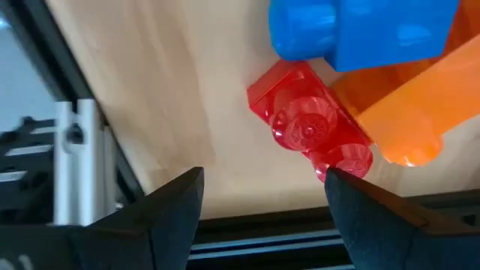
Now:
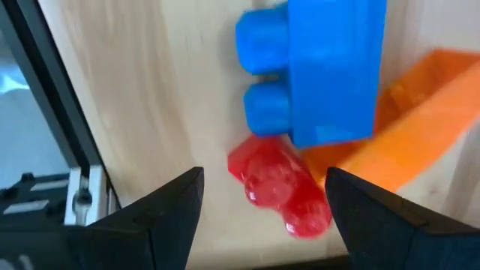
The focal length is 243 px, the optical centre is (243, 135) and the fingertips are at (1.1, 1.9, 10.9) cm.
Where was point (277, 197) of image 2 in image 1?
[309, 138]
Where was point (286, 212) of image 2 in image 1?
[317, 156]
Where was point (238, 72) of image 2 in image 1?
out of view
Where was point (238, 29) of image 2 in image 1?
out of view
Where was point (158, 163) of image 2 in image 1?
[160, 98]
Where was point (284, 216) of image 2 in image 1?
[314, 160]
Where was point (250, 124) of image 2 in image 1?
[276, 46]
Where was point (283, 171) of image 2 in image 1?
[317, 105]
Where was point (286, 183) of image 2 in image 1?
[323, 119]
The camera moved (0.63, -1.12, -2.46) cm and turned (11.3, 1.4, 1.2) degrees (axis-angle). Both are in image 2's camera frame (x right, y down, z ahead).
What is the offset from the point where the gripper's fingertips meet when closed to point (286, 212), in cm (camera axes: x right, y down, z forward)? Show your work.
In image 1: (317, 156)
Lens distortion: small
Corrected for the turn = (317, 156) rotated by (-11.3, -1.4, -1.2) degrees = (314, 204)
Disparity in x = 314 - 286 = 28 px
Pixels from centre = 314 - 243 = 71 px
Depth = (focal length * move right - pixels from centre * move ahead) / disparity = (243 * 0.63 - 71 * (-2.46)) / 28 = (153.09 - (-174.66)) / 28 = 327.75 / 28 = 11.7 cm
Right of the camera = (x - centre x) * depth / focal length = (286 - 243) * 11.7 / 243 = 2.1 cm
Down from the camera = (y - centre y) * depth / focal length = (212 - 135) * 11.7 / 243 = 3.7 cm
From the fingertips = (right, down, depth) - fingertips = (2.1, 3.7, 11.7) - (1.1, 1.9, 10.9) = (1.0, 1.8, 0.8) cm
Is that point where the fingertips would close? no
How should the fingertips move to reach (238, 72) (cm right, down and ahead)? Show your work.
In image 1: out of view, so can't triangulate
Depth: about 12.8 cm
Right of the camera = (x - centre x) * depth / focal length = (238 - 243) * 12.8 / 243 = -0.3 cm
Down from the camera = (y - centre y) * depth / focal length = (72 - 135) * 12.8 / 243 = -3.3 cm
From the fingertips = (right, down, depth) - fingertips = (-0.3, -3.3, 12.8) - (1.1, 1.9, 10.9) = (-1.4, -5.2, 1.9) cm
Is that point where the fingertips would close? no
